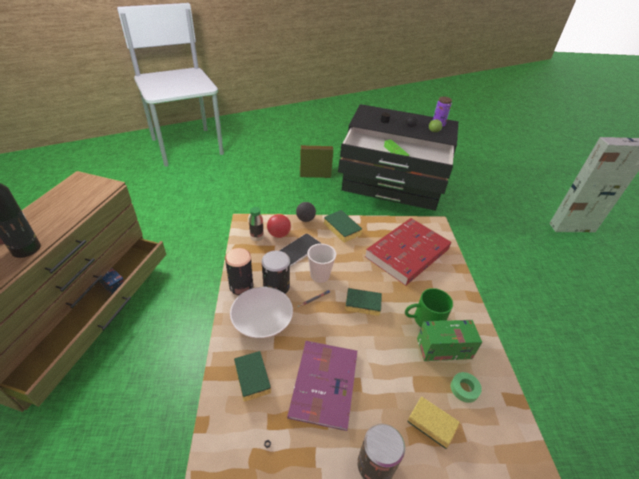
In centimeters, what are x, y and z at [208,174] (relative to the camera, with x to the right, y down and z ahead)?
(-72.4, -42.6, 259.1)

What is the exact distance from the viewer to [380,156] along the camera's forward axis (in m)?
2.071

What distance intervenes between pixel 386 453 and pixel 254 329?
436 millimetres

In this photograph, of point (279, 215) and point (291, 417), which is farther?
point (279, 215)

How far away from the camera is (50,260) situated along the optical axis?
137.2 cm

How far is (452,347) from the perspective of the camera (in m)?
0.924

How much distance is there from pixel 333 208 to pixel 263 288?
140.5 centimetres

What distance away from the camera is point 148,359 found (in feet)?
5.251

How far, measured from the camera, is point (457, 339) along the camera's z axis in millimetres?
919

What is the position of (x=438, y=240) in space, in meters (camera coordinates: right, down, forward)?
(0.373, 0.004, 1.236)

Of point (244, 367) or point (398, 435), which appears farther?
point (244, 367)

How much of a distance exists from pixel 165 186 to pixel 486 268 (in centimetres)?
194.2

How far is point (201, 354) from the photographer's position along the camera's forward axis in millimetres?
1630

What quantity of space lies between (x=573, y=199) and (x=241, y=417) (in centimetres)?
216.5

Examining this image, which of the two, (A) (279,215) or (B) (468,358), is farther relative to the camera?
(A) (279,215)

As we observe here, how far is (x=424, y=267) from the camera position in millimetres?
1170

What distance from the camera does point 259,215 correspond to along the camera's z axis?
3.891 feet
